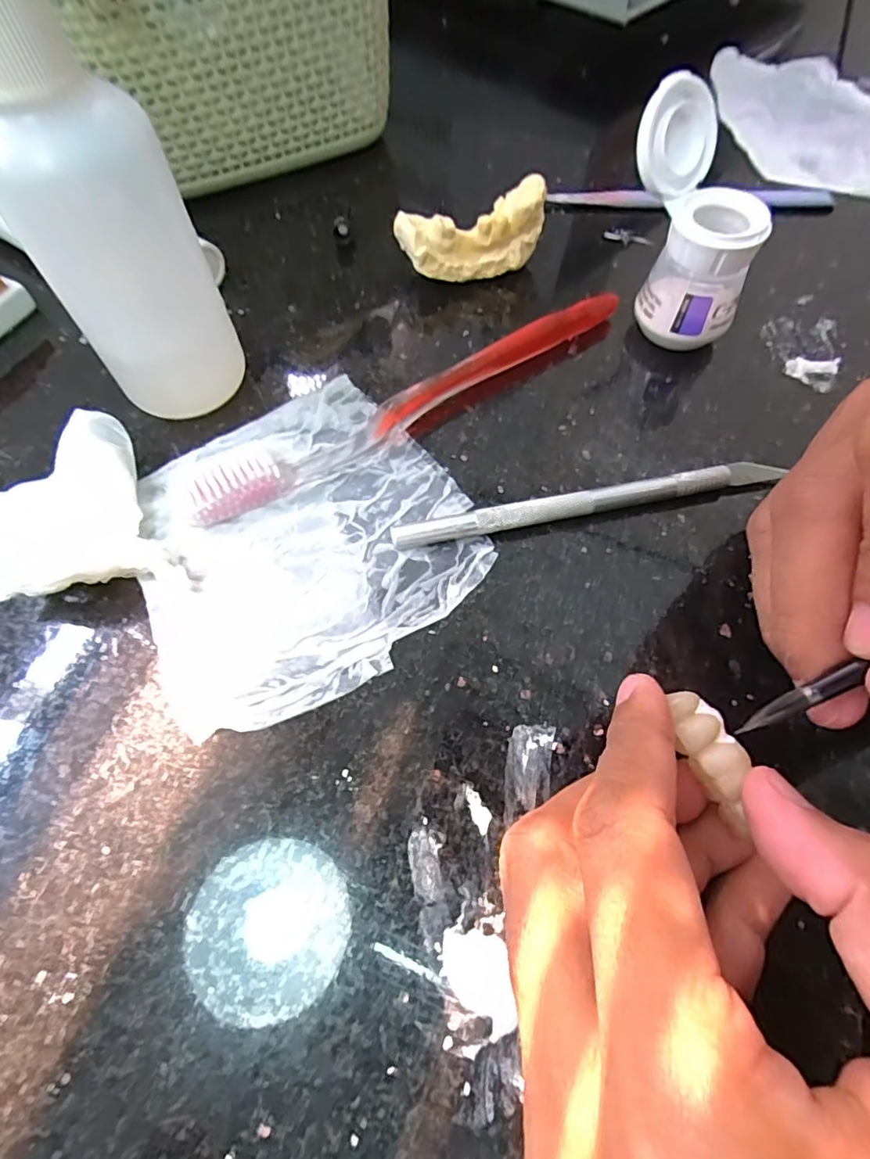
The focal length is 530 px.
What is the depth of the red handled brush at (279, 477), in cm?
20.0
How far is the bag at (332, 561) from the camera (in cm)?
17.5
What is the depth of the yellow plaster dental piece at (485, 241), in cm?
23.2
